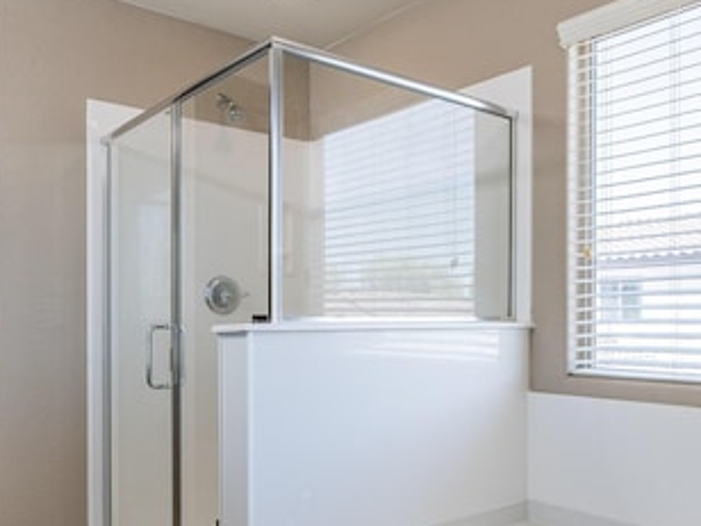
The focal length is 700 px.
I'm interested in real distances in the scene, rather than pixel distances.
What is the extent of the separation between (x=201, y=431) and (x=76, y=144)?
1280 mm

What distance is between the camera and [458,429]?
7.13 ft

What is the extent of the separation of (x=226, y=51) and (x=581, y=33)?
1.69 m

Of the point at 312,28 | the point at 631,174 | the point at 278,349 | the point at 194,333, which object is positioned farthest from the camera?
the point at 312,28

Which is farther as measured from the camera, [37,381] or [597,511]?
[37,381]

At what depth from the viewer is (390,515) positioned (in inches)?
78.1

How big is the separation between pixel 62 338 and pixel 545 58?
82.8 inches

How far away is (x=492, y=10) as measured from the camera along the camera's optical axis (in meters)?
2.66

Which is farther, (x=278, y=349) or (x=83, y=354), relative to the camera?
(x=83, y=354)

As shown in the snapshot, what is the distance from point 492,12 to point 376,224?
92cm

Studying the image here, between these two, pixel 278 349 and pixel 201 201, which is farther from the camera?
pixel 201 201

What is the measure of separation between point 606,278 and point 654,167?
14.6 inches

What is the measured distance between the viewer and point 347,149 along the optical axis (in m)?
2.42

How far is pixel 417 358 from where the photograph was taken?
6.87 feet

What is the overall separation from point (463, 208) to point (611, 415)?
0.87 m

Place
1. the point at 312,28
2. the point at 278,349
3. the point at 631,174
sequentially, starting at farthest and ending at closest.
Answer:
1. the point at 312,28
2. the point at 631,174
3. the point at 278,349

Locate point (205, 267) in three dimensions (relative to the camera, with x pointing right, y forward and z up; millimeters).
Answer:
(-533, 2611, -24)

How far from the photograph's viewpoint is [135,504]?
8.97ft

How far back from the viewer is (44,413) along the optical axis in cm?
273

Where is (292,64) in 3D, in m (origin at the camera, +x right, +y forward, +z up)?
(-0.16, 2.00, 0.54)

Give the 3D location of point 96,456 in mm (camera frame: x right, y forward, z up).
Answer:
(-1039, 2831, -799)

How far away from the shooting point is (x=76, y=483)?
278cm

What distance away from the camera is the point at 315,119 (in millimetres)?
2196
